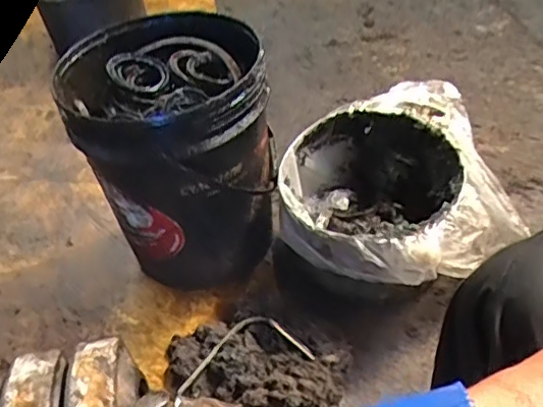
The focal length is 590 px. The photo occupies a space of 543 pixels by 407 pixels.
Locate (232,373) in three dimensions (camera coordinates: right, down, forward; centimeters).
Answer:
(-6.0, 26.3, 90.6)

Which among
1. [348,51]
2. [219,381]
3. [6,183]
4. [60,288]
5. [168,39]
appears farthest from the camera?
[348,51]

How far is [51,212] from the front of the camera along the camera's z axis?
1265 mm

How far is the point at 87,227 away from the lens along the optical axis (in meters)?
1.23

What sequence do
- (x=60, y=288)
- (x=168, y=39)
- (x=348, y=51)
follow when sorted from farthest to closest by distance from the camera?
(x=348, y=51) > (x=60, y=288) > (x=168, y=39)

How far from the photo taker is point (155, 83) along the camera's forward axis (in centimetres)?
95.3

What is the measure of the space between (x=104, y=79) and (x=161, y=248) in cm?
29.4

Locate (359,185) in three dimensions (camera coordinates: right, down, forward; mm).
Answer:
(188, -38, 1261)

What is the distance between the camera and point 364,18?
2398 millimetres

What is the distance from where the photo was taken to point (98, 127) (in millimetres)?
816

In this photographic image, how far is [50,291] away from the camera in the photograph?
3.636 ft

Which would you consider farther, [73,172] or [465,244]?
[73,172]

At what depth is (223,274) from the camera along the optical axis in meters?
1.08

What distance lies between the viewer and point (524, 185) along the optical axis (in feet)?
5.15

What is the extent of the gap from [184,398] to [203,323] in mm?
161

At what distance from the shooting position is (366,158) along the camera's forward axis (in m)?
1.23

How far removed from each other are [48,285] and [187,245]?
1.034 feet

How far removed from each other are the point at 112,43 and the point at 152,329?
493 mm

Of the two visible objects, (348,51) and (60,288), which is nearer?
(60,288)

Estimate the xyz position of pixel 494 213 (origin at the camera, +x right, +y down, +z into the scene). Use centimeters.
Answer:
(42.5, 1.8, 111.7)

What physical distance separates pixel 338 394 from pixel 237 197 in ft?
1.14

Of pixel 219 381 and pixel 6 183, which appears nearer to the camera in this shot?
pixel 219 381

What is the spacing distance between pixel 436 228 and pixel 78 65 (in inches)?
24.60
